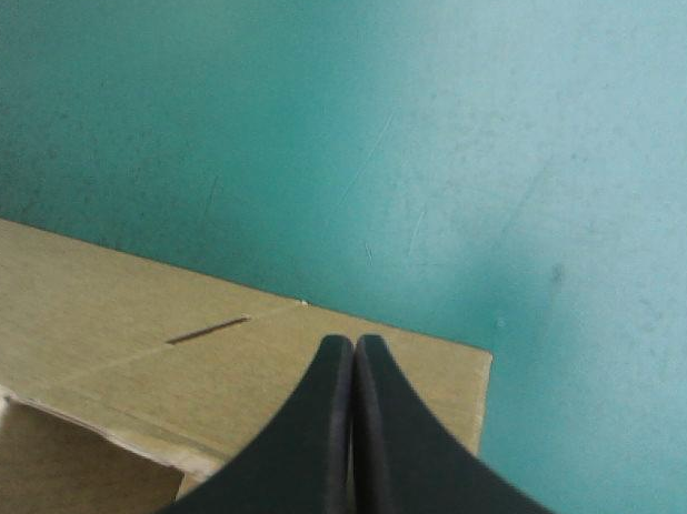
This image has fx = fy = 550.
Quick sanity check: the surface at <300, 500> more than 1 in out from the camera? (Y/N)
Y

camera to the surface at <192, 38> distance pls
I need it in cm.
I'd say 32.2 cm.

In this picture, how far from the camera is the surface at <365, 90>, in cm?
29.3 cm from the camera.

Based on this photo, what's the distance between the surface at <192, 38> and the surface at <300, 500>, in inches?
~12.4 in

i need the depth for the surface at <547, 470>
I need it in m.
0.267 m.

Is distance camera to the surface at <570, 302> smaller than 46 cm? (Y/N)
Y

